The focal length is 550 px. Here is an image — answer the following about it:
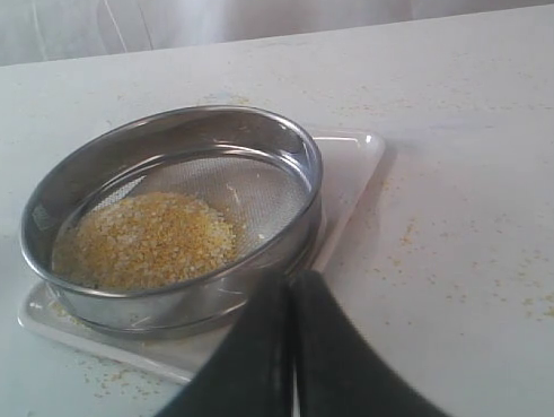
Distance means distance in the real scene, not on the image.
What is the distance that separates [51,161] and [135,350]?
294 mm

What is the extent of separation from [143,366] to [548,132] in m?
0.345

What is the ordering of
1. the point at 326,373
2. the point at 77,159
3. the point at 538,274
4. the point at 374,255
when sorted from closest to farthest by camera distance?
the point at 326,373 < the point at 538,274 < the point at 374,255 < the point at 77,159

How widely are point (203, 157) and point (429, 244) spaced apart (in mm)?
209

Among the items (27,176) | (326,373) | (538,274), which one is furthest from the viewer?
(27,176)

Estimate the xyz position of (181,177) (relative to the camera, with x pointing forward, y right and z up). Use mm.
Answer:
(472, -81, 26)

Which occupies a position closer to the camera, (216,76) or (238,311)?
(238,311)

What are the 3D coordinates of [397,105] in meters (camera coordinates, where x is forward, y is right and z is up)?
(0.516, 0.113, 0.096)

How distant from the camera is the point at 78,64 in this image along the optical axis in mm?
776

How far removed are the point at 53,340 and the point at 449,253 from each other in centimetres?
25.8

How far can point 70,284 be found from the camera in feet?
1.064

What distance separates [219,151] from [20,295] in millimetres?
186

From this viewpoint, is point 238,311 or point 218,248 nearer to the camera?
point 238,311

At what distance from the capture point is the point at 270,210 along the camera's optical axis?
419 mm

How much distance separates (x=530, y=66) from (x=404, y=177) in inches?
8.14

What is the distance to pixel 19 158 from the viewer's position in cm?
58.0

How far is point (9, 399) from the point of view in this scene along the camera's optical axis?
0.337 metres

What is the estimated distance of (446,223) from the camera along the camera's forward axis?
0.380 metres

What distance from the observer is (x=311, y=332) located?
0.296 feet

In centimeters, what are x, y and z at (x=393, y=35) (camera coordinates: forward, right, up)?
(64.7, 13.8, 20.5)

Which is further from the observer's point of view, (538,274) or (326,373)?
(538,274)

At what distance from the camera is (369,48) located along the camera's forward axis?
631mm

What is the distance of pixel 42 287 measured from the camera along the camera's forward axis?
403 mm
